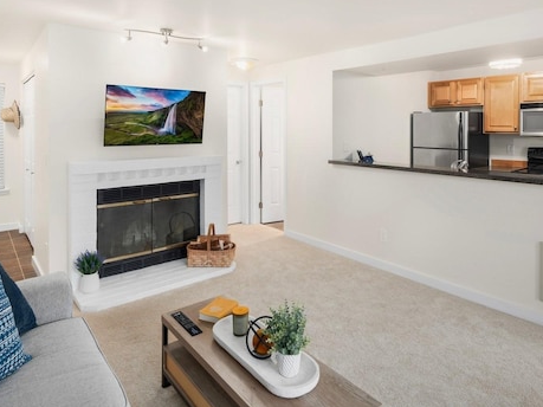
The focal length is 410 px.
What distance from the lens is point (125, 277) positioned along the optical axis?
4125 mm

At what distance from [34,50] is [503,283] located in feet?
16.8

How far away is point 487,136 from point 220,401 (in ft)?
15.9

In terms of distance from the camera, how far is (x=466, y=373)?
8.10ft

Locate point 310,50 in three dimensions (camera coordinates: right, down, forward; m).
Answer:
(0.46, -1.78, 4.69)

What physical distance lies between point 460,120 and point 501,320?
2314 millimetres

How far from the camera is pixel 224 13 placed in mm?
3267

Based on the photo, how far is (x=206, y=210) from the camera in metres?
4.69

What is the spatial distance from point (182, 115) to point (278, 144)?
260 cm

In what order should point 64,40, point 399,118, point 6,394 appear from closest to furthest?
point 6,394 < point 64,40 < point 399,118

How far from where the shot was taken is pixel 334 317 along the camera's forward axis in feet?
10.7

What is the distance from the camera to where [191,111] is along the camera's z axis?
4349 mm

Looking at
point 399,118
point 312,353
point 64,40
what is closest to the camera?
point 312,353

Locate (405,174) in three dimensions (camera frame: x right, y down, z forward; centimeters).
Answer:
(139, -30, 414)

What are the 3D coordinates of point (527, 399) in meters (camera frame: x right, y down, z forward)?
(1.44, 1.10, 2.20)

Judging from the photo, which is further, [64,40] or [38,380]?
[64,40]

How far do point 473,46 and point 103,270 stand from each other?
3.99m

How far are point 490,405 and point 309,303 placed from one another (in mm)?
1662

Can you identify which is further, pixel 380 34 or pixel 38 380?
pixel 380 34

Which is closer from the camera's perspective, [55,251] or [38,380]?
[38,380]

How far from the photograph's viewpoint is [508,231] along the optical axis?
328 centimetres

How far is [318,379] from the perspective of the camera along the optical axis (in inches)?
66.6

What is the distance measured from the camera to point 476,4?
9.44 ft
